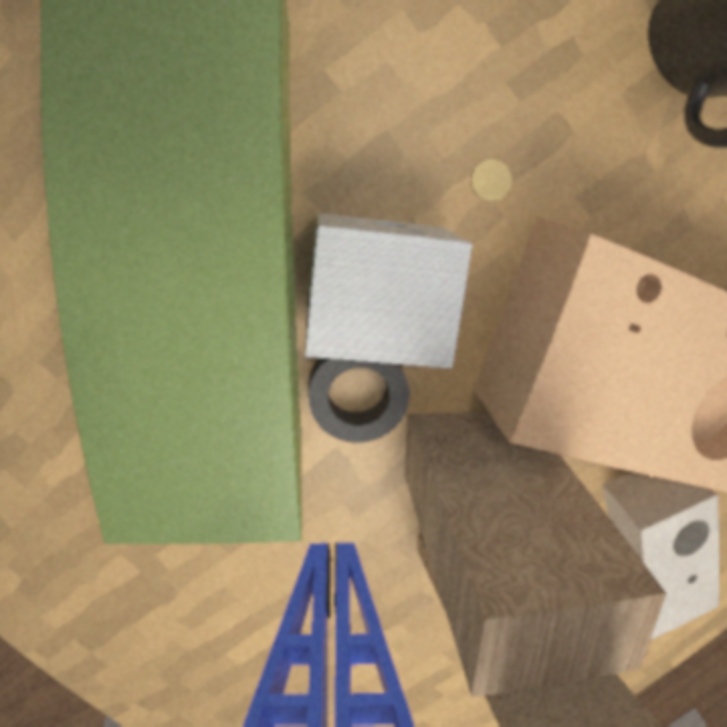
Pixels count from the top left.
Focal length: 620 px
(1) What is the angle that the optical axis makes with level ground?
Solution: 70°
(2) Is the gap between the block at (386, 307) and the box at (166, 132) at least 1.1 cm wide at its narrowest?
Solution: no
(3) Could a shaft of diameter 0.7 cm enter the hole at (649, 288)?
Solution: yes
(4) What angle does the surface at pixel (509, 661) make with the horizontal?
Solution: 0°
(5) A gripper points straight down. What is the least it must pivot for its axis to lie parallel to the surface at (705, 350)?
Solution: 90°
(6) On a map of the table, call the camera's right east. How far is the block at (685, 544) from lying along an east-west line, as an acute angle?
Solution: 71°
